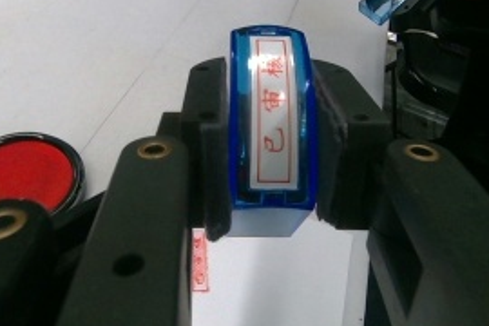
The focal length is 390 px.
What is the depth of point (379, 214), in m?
0.083
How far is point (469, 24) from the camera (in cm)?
33.9
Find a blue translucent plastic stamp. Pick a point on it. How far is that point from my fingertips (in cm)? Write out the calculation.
Where the fingertips would meet: at (256, 113), depth ≈ 10.8 cm
Blue translucent plastic stamp: at (272, 107), depth ≈ 10.1 cm
Forward = object depth − fingertip depth = 10.1 − 10.8 = -0.7 cm
Right of the fingertips ≈ 0.4 cm
Down from the fingertips ≈ -0.1 cm
Straight-line distance = √(forward² + right² + down²) = √((-0.7)² + 0.4² + (-0.1)²) = 0.8 cm
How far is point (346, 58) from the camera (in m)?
0.388
